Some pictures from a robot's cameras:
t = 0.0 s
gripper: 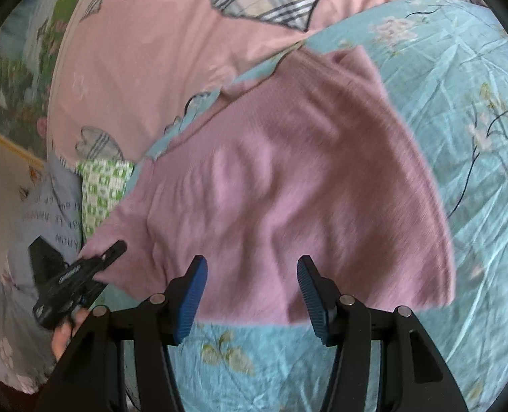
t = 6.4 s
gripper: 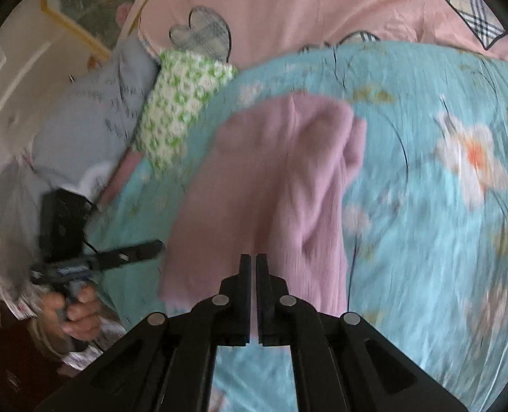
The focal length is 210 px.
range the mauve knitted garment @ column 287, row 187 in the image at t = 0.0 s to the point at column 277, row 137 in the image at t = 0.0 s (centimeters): 5.8
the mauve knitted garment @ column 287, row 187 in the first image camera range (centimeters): 18.2
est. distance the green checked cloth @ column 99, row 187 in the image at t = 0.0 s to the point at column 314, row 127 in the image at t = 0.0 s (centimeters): 59.1
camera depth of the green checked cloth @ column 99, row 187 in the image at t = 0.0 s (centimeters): 48.2
